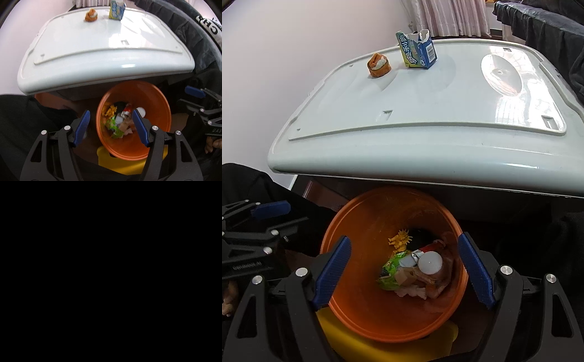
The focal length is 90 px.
Operator: What depth does the camera see the white table near (83, 55) at (inches)? No need to be exact. Tell me briefly.
Robot: Roughly 6 inches.
Operator: Could you estimate how far the yellow toy dinosaur near (111, 110) is from the camera (inches)? No need to be exact. Answer in a sentence.
Robot: It's 15 inches away.
Operator: How far back from the lens is the orange bin near (159, 111) (inches)? No need to be exact. Answer in a sentence.
Robot: It's 11 inches away.
Operator: Depth reading at the green wrapper near (114, 127) (inches)? No need to be exact. Answer in a sentence.
Robot: I'd say 14 inches.
Operator: quick check: the spot at (88, 62) or the spot at (149, 100) closer to cam? Tell me briefly.
Robot: Should be the spot at (88, 62).
Operator: How far is the spot at (124, 161) from where the picture was taken (inches)? No need to be exact. Tell me briefly.
Robot: 8 inches or so.
Operator: Tell me which of the spot at (91, 103) and the spot at (96, 36) is more distant from the lens. Answer in a sentence.
Robot: The spot at (91, 103) is further.
Operator: Of the spot at (94, 50) and the spot at (67, 79), which sits deeper in the scene? Answer in a sentence.
Robot: The spot at (94, 50), it's more distant.
